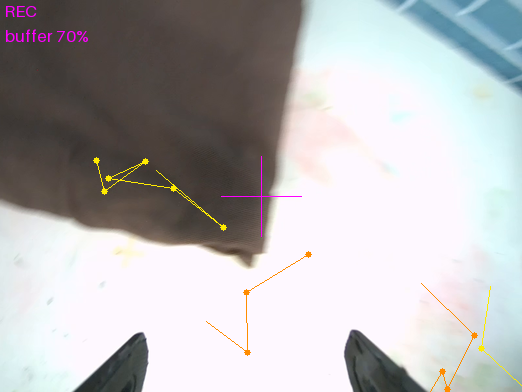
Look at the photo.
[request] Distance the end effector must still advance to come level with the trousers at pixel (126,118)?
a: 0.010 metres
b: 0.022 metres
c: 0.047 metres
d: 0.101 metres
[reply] d
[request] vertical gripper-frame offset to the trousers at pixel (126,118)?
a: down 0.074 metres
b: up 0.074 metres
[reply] b
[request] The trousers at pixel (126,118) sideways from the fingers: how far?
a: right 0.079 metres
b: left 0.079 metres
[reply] b
